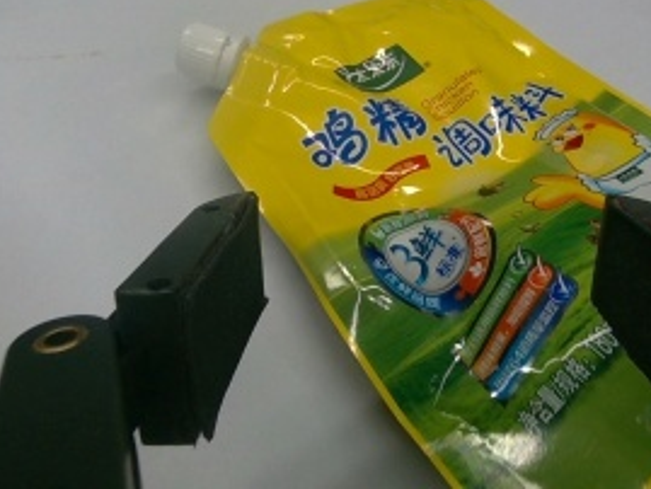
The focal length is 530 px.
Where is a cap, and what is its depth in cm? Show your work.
Pixel: (211, 47)
Endpoints: (180, 46), (235, 65)
Span in pixels = sqrt((235 - 180)^2 + (65 - 46)^2) = 58 px
Actual span: about 2.0 cm
Depth = focal length * actual span / span in pixels = 530 * 2.0 / 58 = 18.3 cm
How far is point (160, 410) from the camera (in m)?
0.070
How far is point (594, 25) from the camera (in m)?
0.249
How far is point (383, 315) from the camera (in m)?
0.136
